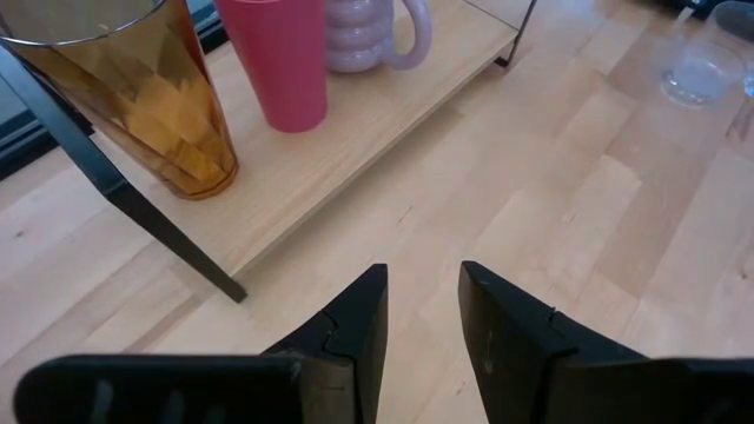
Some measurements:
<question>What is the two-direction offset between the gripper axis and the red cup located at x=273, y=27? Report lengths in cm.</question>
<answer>Left by 7.9 cm / up by 8.6 cm</answer>
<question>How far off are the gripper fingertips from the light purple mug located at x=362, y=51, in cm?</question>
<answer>29.4 cm</answer>
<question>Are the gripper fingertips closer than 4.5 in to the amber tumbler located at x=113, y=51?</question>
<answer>Nope</answer>
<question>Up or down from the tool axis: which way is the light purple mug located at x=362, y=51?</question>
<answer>Up</answer>
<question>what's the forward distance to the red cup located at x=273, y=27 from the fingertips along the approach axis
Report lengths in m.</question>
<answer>0.172 m</answer>
